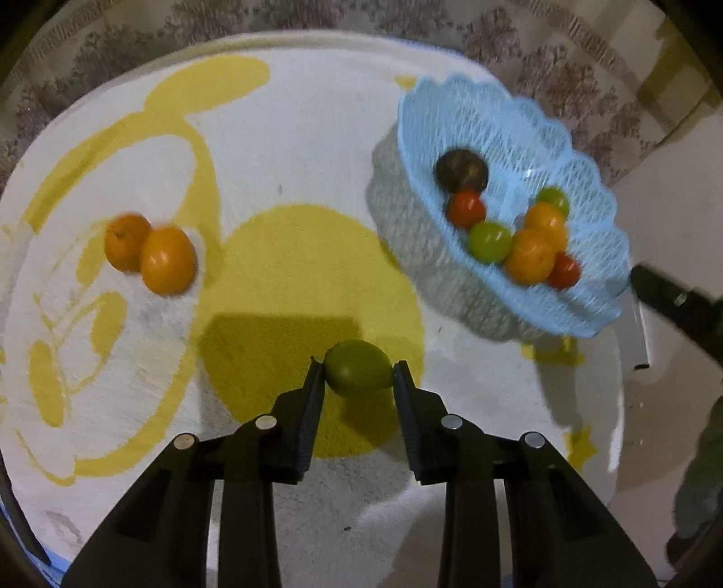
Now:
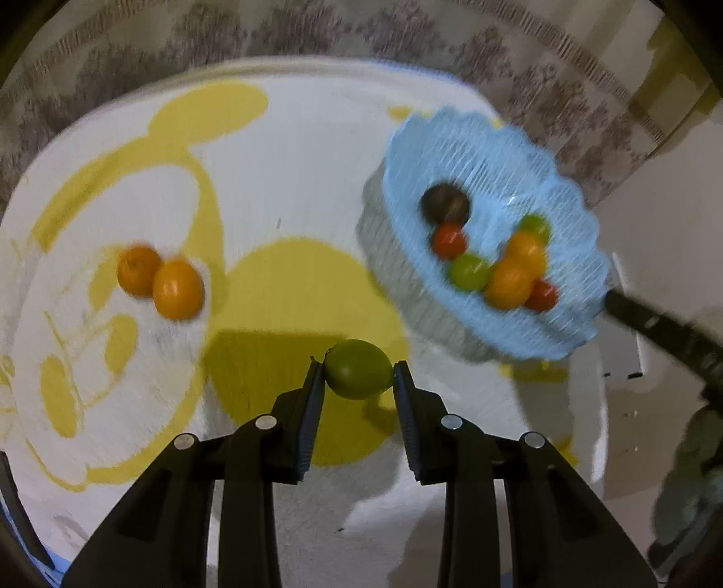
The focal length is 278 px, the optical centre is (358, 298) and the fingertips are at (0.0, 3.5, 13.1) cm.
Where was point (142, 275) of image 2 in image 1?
[130, 246]
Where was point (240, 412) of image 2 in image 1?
[234, 398]
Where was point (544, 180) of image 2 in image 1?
[559, 155]
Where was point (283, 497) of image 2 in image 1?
[283, 495]
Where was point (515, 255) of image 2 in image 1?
[536, 227]
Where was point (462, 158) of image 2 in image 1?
[477, 126]
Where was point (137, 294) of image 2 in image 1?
[125, 268]
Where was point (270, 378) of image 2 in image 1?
[267, 360]
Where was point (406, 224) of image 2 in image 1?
[420, 189]
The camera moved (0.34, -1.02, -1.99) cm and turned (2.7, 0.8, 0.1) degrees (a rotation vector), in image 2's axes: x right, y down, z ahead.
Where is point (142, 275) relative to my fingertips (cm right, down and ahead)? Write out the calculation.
In image 1: (130, 246)
Lens distortion: too large to triangulate
Depth by eye ~ 14.4 cm
Right of the camera ~ -14.4 cm
Down from the camera ~ -1.5 cm
From the fingertips = (right, down, depth) - fingertips = (-14.4, -1.5, 14.4) - (0.0, 3.5, 13.1) = (-14.4, -5.0, 1.3) cm
Between the fingers? no
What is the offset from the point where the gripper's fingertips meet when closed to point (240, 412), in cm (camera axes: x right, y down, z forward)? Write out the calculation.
In image 1: (234, 398)
Lens distortion: too large to triangulate
Depth by eye ~ 15.5 cm
Right of the camera ~ -7.5 cm
Down from the camera ~ 7.3 cm
From the fingertips = (right, down, depth) - fingertips = (-7.5, 7.3, 15.5) - (0.0, 3.5, 13.1) = (-7.5, 3.8, 2.4) cm
Between the fingers? no
